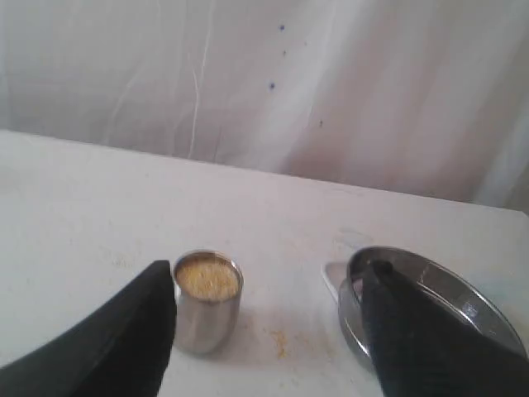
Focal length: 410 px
Prompt: Could you tell me the side and height adjustment to line the gripper up with the small steel cup @ <204, 322> in centimeters? Digits only. Count left and up as positive.
Response: [5.3, -16.9]

Prompt: Is the small steel cup @ <204, 322> still farther away than 11 cm along the line the tool tip is pointing?
Response: Yes

